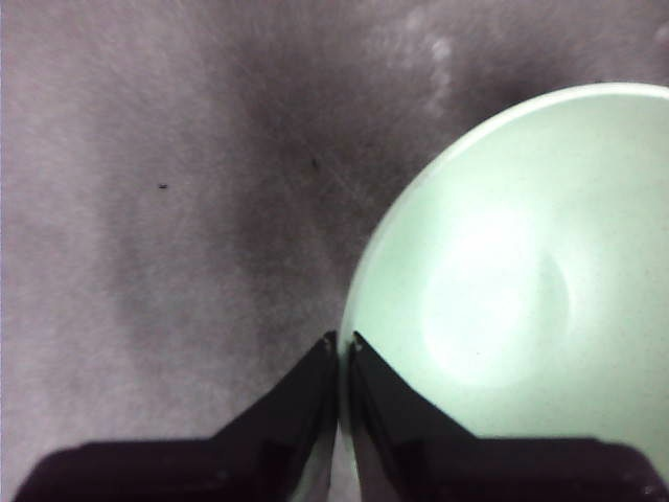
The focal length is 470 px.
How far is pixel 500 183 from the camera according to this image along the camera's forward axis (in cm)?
15.1

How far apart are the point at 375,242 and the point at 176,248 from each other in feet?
0.484

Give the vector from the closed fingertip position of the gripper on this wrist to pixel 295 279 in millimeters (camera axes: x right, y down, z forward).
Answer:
(-23, -13, 100)

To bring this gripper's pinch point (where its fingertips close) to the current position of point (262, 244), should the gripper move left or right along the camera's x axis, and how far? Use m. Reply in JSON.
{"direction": "left", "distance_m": 0.039}

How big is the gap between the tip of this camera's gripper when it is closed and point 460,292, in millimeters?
54

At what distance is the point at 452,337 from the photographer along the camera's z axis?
6.56 inches

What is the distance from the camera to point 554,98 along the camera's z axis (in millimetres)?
121

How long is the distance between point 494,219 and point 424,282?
0.032 meters

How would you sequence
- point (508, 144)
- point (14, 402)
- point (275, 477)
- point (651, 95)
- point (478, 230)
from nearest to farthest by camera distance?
point (275, 477) < point (651, 95) < point (508, 144) < point (478, 230) < point (14, 402)

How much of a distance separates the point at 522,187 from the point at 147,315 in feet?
0.586

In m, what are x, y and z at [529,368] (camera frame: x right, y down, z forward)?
(0.067, 0.042, 0.171)

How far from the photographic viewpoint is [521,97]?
9.37 inches

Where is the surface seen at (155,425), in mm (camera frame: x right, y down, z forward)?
(-89, 82, 226)

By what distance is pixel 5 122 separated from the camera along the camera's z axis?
0.238 m

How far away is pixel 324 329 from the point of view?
0.230 m

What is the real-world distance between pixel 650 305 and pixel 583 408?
4.2 cm

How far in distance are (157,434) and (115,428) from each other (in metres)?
0.020

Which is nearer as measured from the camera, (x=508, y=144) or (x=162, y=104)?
(x=508, y=144)

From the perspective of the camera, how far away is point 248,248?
0.234 metres

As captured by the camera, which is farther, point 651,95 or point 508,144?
point 508,144

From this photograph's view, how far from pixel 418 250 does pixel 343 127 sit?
4.23 inches

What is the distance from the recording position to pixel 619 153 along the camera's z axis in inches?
5.65

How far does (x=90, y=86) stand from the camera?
0.240 metres

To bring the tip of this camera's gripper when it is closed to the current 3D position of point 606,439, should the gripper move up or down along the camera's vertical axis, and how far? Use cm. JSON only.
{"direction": "down", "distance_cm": 3.6}

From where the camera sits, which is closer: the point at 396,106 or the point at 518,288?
the point at 518,288

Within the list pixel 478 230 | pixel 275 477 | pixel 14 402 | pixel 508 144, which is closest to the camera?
pixel 275 477

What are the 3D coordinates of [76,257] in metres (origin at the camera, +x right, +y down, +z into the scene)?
(-0.130, 0.003, 0.234)
